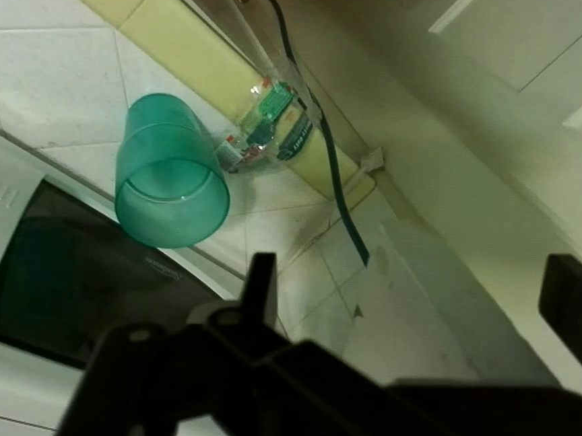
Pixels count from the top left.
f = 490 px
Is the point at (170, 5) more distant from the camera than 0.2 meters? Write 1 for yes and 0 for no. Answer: 1
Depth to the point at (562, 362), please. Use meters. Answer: I'd say 0.417 meters.
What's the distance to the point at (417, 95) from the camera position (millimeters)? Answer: It's roughly 726 millimeters from the lens.
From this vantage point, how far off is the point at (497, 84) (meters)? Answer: 0.730 meters from the camera.
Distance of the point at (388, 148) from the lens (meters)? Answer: The point at (388, 148) sits about 0.694 meters away.
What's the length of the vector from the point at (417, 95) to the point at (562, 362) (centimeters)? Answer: Estimated: 43.8 centimeters.
